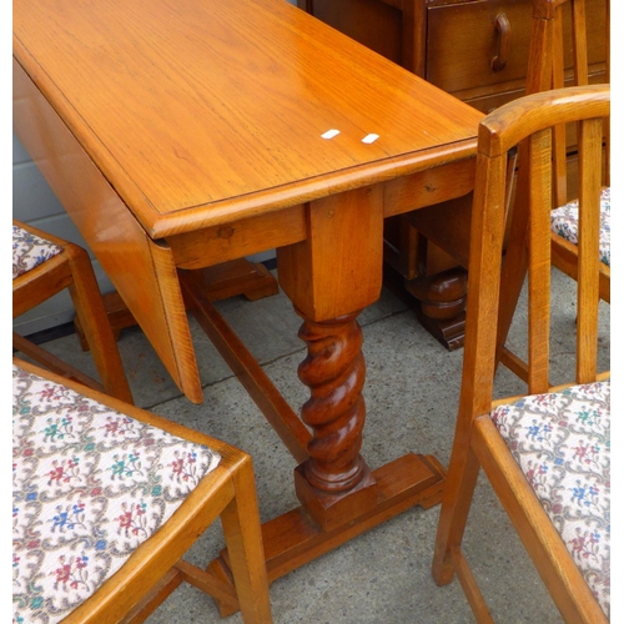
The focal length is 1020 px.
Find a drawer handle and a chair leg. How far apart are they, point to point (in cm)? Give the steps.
Drawer handle: pixel (502, 41), depth ≈ 211.4 cm
Chair leg: pixel (96, 325), depth ≈ 195.6 cm
Offset across the image ≈ 99.9 cm
Depth offset = 211.4 - 195.6 = 15.8 cm
Straight-line distance = √(offset across the image² + depth offset²) = √(99.9² + 15.8²) = 101.1 cm
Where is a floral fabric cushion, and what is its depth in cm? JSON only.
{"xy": [568, 469], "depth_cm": 149.6}
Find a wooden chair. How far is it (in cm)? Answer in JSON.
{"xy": [49, 280], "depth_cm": 189.4}
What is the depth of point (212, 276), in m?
2.647
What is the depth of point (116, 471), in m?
1.498
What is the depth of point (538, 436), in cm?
153.5
